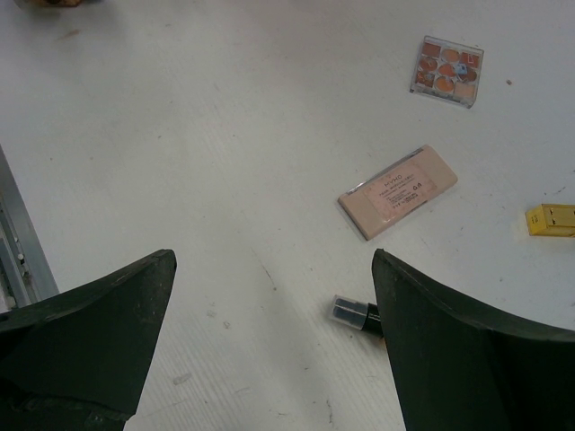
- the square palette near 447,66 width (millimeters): 68
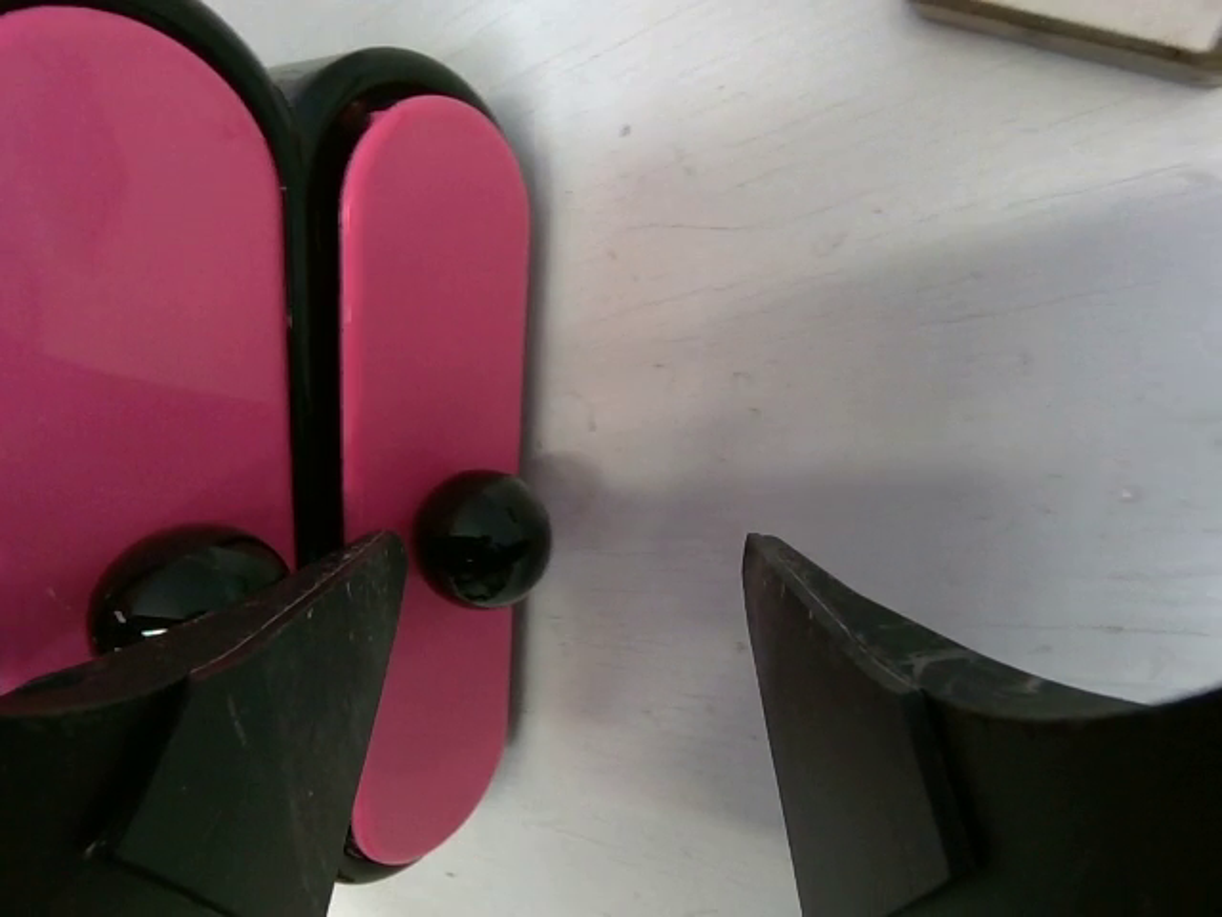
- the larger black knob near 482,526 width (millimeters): 30
